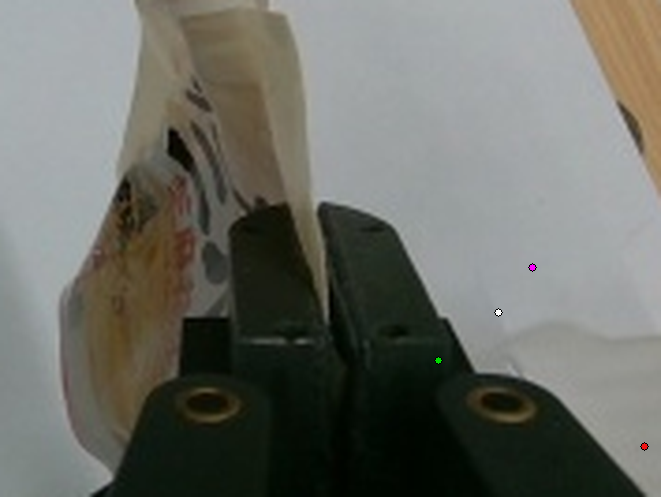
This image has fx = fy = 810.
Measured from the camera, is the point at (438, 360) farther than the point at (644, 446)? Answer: nope
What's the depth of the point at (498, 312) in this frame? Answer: approx. 39.6 centimeters
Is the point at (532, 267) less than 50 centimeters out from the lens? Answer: yep
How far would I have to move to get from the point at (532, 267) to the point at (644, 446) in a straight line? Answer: approx. 9.8 centimeters
